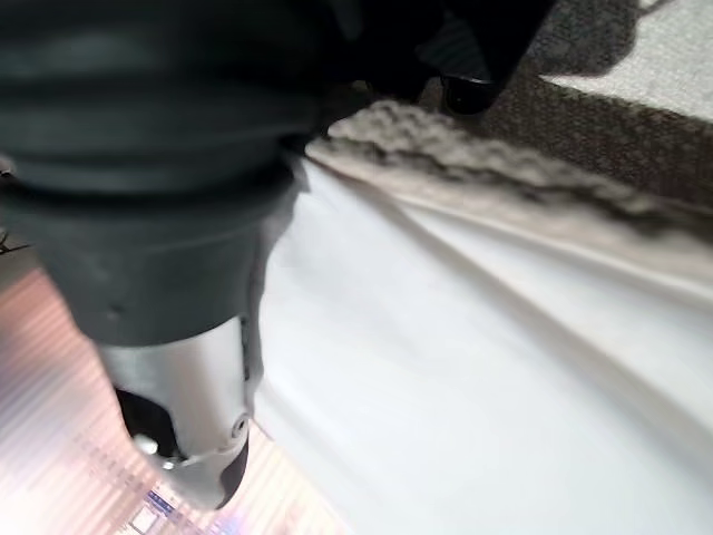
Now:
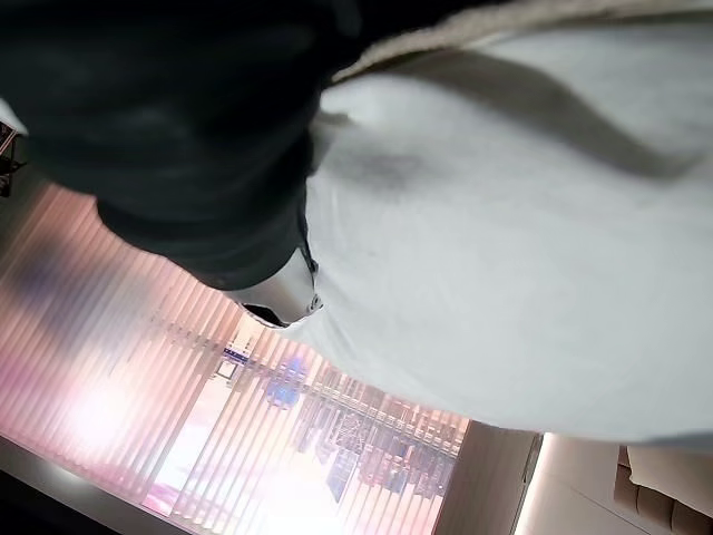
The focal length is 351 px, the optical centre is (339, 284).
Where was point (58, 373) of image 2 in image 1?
out of view
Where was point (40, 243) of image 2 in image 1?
out of view
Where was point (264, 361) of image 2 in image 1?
[193, 516]
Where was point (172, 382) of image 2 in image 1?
[71, 529]
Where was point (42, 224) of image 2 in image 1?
[5, 308]
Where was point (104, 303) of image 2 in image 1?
[30, 408]
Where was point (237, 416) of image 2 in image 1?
out of view
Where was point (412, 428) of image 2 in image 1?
out of view
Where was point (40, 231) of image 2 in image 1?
out of view
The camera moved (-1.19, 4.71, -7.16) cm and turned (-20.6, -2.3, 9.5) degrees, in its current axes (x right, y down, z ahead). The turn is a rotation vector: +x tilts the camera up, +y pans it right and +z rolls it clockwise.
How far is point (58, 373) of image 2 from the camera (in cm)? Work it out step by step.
In image 1: out of view, so can't triangulate
Depth ≈ 127.5 cm
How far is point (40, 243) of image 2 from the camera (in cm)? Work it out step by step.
In image 1: out of view, so can't triangulate
Depth ≈ 133.2 cm
